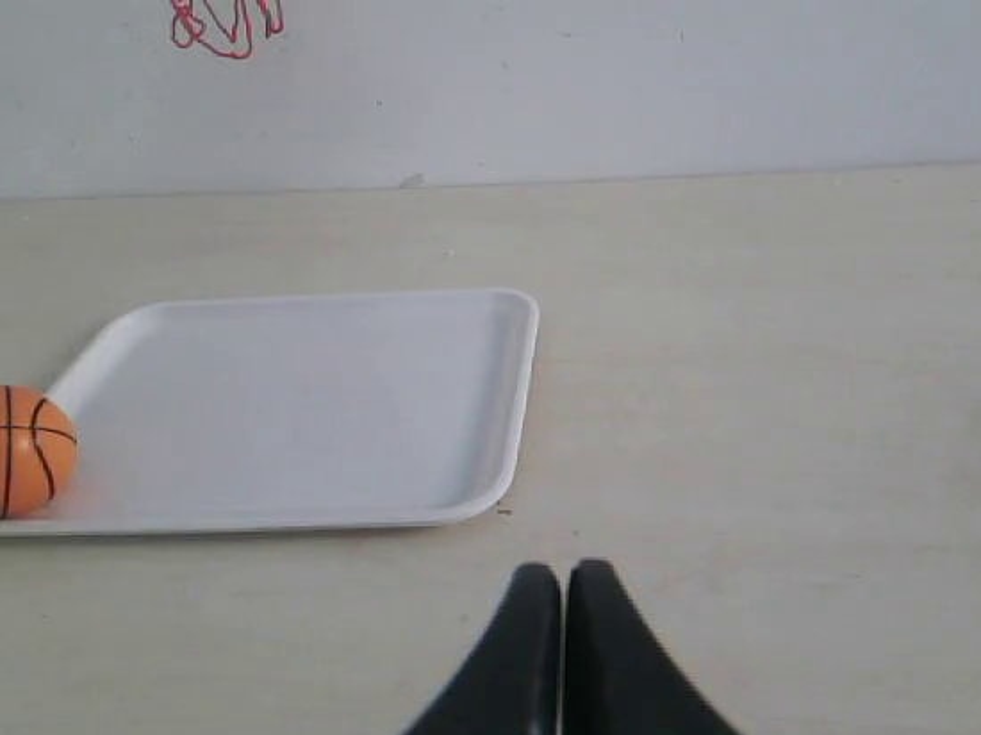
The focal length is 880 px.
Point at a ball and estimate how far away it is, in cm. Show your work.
Pixel: (31, 448)
Opposite edges: (39, 391), (39, 511)
Size in pixels = 511 - 391 = 120 px
Actual size ≈ 5.4 cm
Distance = focal length * actual size / size in pixels = 880 * 5.4 / 120 = 39.6 cm
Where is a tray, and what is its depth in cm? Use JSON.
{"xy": [302, 411], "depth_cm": 45.9}
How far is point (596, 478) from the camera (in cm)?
39.5
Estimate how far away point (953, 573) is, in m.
0.333
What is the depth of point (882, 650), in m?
0.309
